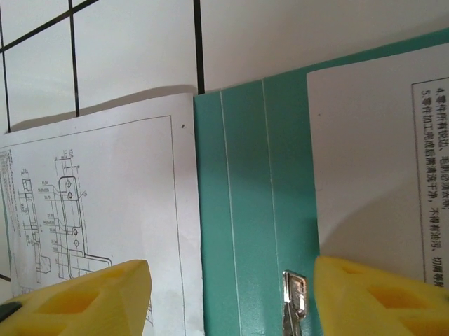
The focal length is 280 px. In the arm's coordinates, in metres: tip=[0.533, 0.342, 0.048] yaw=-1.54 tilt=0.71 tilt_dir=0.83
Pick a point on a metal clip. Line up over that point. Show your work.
Metal clip: at (295, 294)
Where the gripper would land: (262, 253)
Gap right in the picture ≈ 0.016 m
Gap up in the picture ≈ -0.010 m
Picture right, in the arm's axes = (cos(yaw), sin(yaw)) = (cos(-1.54), sin(-1.54)) = (0.031, -1.000)
Picture up, in the arm's axes = (-sin(yaw), cos(yaw)) = (1.000, 0.031)
Move = gap right × picture right + gap up × picture up = 0.016 × (0.031, -1.000) + (-0.010) × (1.000, 0.031) = (-0.010, -0.016) m
New position = tip + move = (0.533, 0.342) + (-0.010, -0.016) = (0.523, 0.326) m
Length of the move = √((-0.010)² + (-0.016)²) = 0.019 m
Already lined up (within 0.02 m)? 0.019 < 0.02, so yes
